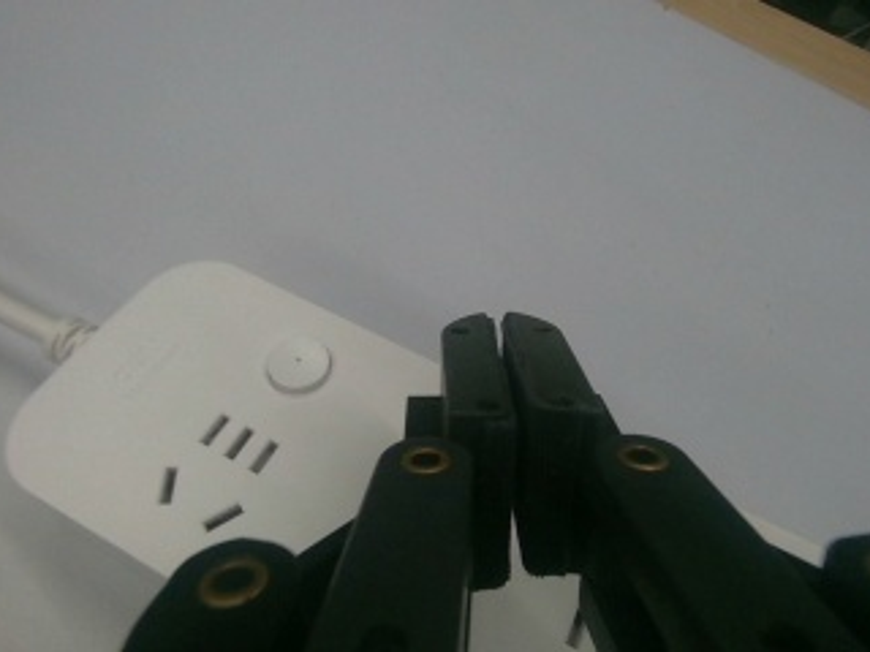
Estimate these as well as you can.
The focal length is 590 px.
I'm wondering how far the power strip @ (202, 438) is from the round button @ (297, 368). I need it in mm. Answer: approx 25 mm
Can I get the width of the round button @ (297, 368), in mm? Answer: It's about 14 mm across.
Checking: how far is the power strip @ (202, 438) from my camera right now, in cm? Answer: Approximately 12.5 cm.
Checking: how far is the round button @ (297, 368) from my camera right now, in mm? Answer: 134 mm or so.
